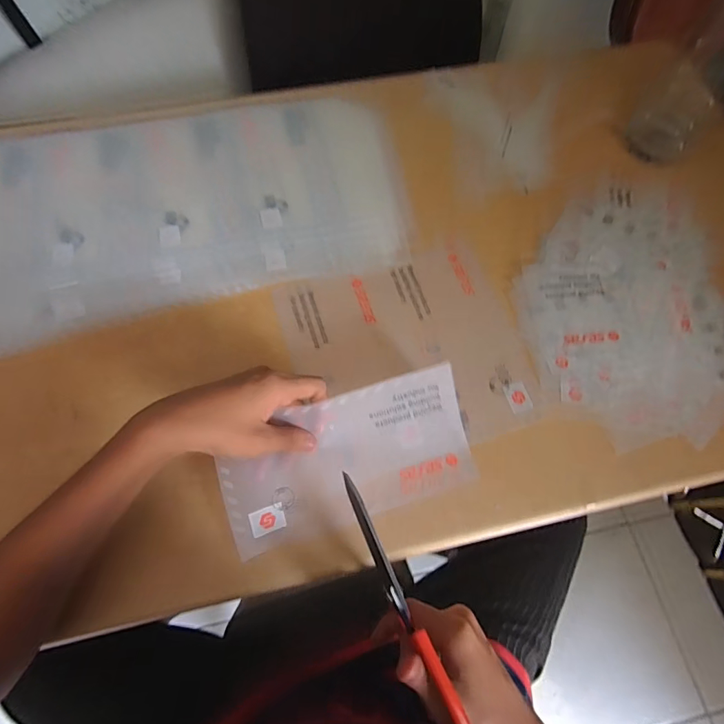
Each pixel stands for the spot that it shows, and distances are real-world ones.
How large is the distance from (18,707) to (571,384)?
0.73m

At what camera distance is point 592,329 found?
1.370 ft

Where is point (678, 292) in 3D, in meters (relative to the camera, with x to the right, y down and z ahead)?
(0.329, -0.072, 0.432)

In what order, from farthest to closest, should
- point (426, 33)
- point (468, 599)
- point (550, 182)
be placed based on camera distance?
point (426, 33)
point (468, 599)
point (550, 182)

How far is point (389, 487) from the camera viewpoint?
35.9cm

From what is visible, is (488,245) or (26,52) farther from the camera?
(26,52)

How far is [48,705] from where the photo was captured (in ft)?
1.64

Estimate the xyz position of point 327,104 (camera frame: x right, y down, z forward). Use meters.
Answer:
(-0.044, -0.329, 0.527)

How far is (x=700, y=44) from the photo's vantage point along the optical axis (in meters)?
0.44

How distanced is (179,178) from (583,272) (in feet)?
1.51

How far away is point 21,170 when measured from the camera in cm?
48.0

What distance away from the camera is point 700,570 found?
1.03 m

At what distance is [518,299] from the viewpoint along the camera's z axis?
429 millimetres

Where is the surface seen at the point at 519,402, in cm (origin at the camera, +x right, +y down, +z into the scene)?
(15.0, 3.9, 39.2)

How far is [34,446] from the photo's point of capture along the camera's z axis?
1.221 feet

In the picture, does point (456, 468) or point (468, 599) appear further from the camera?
point (468, 599)

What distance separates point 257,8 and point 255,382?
59.5cm

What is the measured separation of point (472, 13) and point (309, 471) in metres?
0.79

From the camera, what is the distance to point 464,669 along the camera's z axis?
28.3 centimetres

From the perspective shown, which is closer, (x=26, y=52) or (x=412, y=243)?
(x=412, y=243)

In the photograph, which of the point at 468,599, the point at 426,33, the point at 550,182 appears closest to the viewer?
the point at 550,182

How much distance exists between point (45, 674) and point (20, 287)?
481mm

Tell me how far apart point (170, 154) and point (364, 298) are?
0.967 ft
